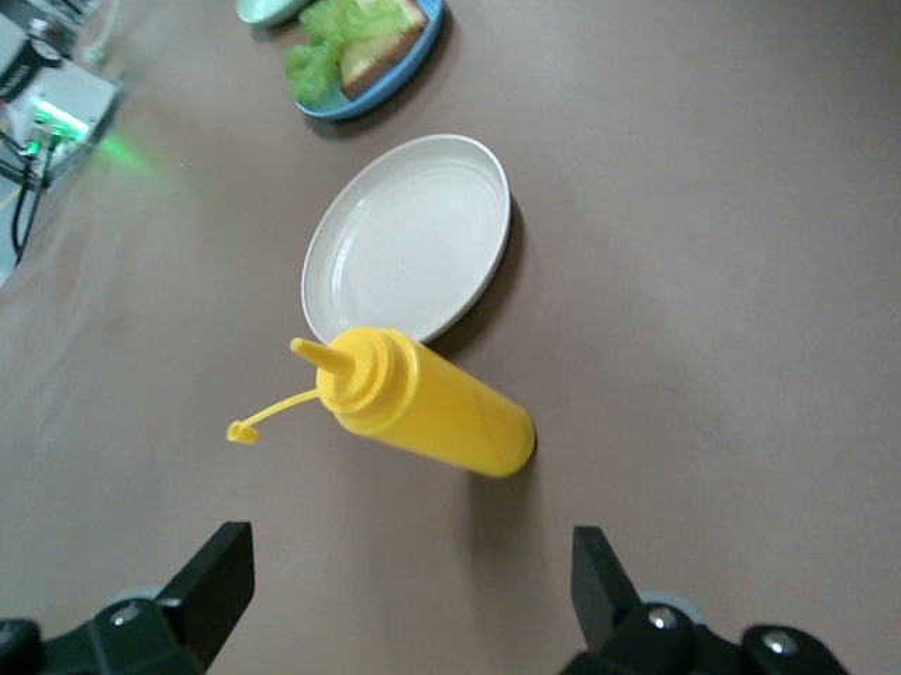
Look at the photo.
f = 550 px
pointing line of jaws within 2cm of the yellow squeeze bottle
Answer yes or no.
no
What's the approach distance from the fingertips to the yellow squeeze bottle?
approximately 5.8cm
